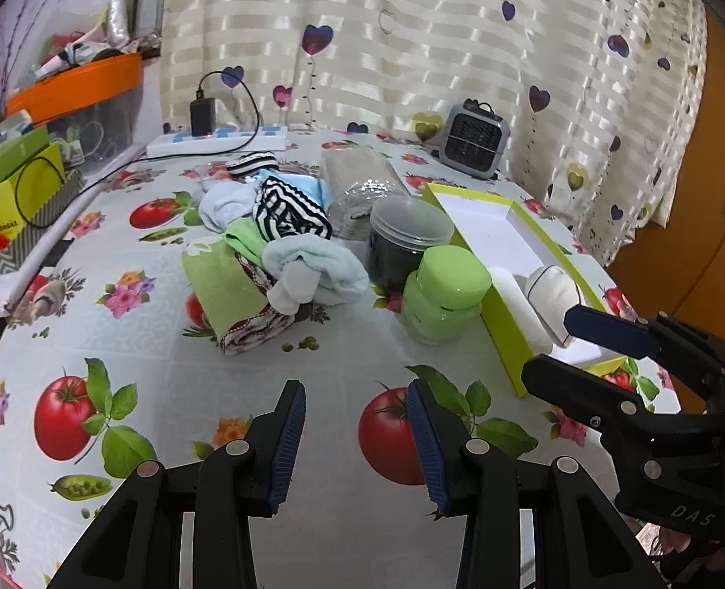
(1) Please report the distance between the lens and the spot at (445, 420).
Solution: 0.090 metres
(2) Please determine how far apart the spot at (445, 420) and the tabletop at (164, 369) are.
Solution: 0.181 metres
(3) Of the spot at (261, 421) and the spot at (358, 367), which one is farther from the camera?
Solution: the spot at (358, 367)
(4) Give me the range from the camera to the tabletop at (164, 369).
Solution: 0.174 metres
(5) Work out how far the spot at (327, 55) is from the spot at (184, 208).
Solution: 0.402 metres
(6) At what distance from the camera does the spot at (184, 208) appear?
Solution: 0.308 metres
(7) Are the camera and the spot at (327, 55) separated by more than 0.29 metres? True or false?
Solution: true
